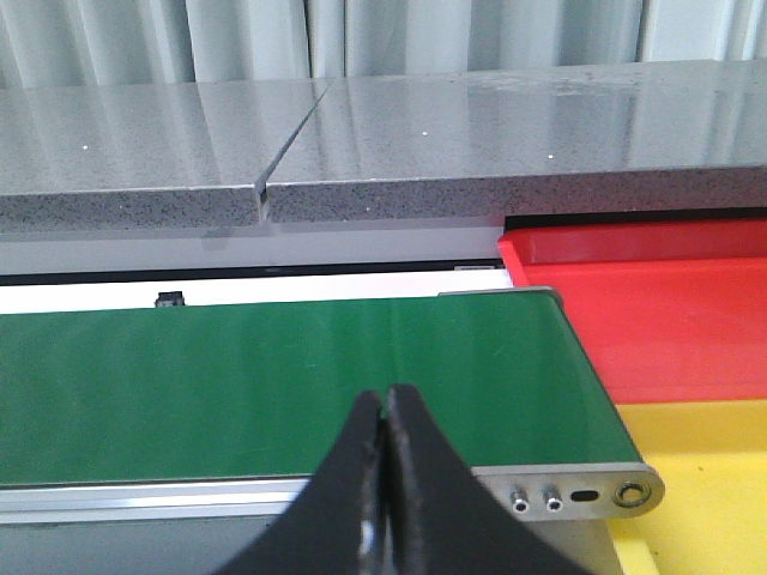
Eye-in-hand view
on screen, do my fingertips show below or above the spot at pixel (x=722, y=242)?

Below

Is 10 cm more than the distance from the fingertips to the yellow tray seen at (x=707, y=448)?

No

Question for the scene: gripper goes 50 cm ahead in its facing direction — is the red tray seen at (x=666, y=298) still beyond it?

No

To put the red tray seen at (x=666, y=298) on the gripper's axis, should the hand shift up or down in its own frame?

Down

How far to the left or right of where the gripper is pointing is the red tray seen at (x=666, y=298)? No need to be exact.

Right by 23 cm

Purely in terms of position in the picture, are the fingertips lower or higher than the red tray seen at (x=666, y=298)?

Lower

